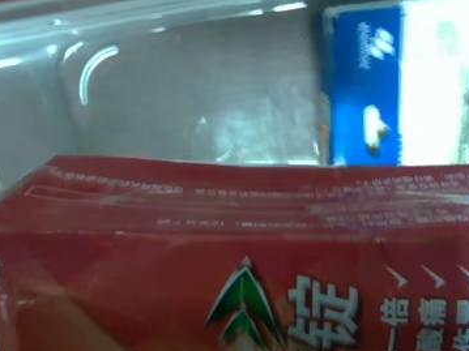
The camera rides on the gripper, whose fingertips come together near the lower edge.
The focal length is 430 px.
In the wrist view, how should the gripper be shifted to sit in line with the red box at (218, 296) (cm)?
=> left by 0.6; up by 3.5
